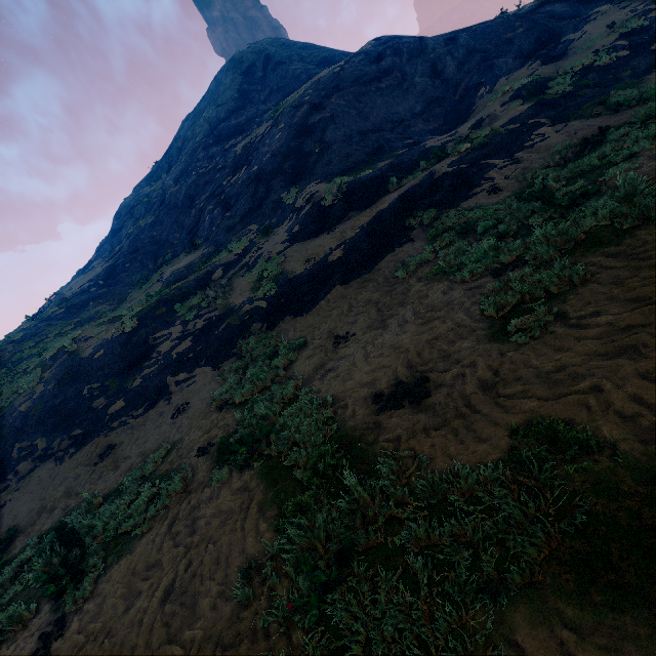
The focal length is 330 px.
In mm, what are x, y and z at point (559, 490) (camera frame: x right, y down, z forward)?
(1594, 1120, 2262)

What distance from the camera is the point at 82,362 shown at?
14.1 meters

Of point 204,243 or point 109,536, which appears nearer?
point 109,536

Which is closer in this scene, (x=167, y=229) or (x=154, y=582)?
(x=154, y=582)

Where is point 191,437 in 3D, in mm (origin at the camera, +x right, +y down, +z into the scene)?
(-3324, 2652, 7969)

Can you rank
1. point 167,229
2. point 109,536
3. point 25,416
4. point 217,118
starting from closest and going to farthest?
point 109,536, point 25,416, point 167,229, point 217,118

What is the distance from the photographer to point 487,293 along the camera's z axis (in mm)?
5590

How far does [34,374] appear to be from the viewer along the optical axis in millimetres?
15539

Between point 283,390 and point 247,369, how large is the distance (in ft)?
9.76

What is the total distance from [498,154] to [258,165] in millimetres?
13469

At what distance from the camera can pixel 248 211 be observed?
1841 centimetres

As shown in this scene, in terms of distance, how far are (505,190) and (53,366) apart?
64.8 ft

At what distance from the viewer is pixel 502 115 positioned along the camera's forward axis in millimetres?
13930

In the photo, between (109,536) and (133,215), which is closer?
(109,536)

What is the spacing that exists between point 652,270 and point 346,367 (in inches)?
175

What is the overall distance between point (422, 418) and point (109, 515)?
670 centimetres

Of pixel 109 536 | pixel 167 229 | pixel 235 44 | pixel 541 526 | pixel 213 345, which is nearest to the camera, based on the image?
pixel 541 526

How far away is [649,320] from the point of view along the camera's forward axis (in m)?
3.24

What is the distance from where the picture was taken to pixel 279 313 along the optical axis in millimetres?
11195

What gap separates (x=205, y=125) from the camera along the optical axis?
31344 millimetres

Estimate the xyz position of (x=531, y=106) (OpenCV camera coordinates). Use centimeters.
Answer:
(809, -883, 1305)

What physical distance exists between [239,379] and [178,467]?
9.46ft

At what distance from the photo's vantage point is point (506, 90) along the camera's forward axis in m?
15.2
